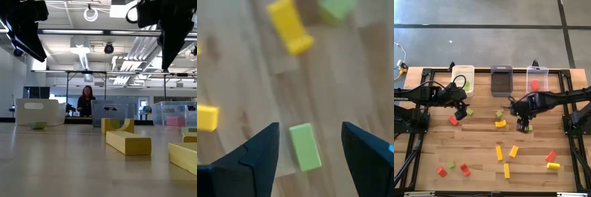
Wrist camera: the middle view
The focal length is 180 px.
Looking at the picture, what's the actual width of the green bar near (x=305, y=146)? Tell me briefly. 0.031m
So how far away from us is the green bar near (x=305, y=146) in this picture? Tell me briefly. I'd estimate 0.242m.
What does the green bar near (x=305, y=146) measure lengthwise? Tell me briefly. Roughly 0.065m.
